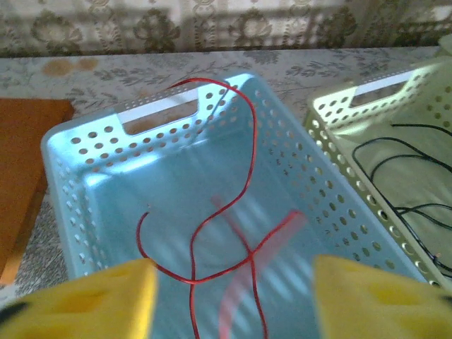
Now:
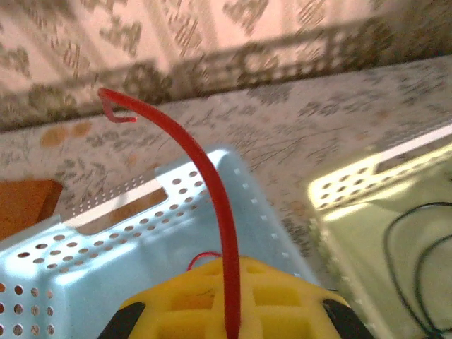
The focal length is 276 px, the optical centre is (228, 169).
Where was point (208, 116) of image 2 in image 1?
[211, 67]
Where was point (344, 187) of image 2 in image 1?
[330, 112]
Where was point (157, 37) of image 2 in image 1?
out of view
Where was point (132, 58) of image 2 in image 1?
[150, 3]
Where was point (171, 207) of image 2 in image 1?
[196, 121]
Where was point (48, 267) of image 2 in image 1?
[86, 161]
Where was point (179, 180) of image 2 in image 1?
[211, 95]
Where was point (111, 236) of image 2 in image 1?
[144, 141]
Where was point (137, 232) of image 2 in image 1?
[163, 142]
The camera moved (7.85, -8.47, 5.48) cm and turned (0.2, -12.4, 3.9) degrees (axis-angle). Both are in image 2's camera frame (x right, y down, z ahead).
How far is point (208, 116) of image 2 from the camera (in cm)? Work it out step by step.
Match in image 1: (211, 67)
Lens distortion: small
Without the rotation = (211, 67) rotated by (-0.2, 12.4, -3.9) degrees = (264, 67)
Shift in x = 264 - 208 = 56 px
Pixels from centre = 264 - 228 = 36 px
Depth = (focal length × move right - pixels from centre × move ahead) / shift = (276 × 7.85 - 36 × 5.48) / 56 = (2166.6 - 197.28) / 56 = 1969.32 / 56 = 35.2 cm
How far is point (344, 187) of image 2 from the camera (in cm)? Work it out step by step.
Match in image 1: (330, 112)
Lens distortion: small
Without the rotation = (330, 112) rotated by (-0.2, 12.4, -3.9) degrees = (400, 97)
Shift in y = 97 - 187 = -90 px
Pixels from centre = 97 - 169 = -72 px
Depth = (focal length × move down - pixels from centre × move ahead) / shift = (276 × (-8.47) - (-72) × 5.48) / (-90) = (-2337.72 - (-394.56)) / (-90) = -1943.16 / (-90) = 21.6 cm
